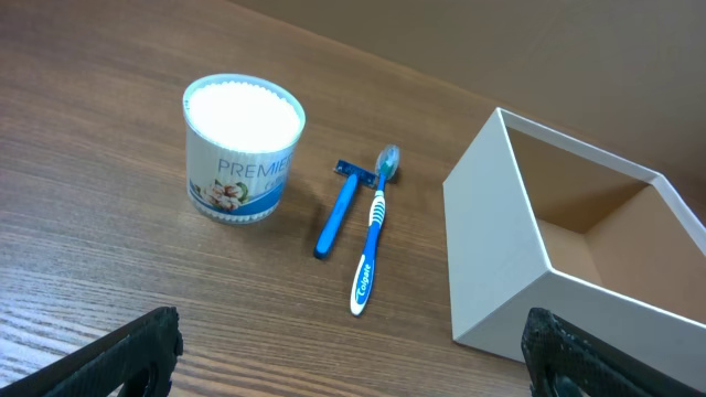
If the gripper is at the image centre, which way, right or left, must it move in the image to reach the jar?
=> Left.
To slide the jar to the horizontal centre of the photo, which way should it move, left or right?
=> Right.
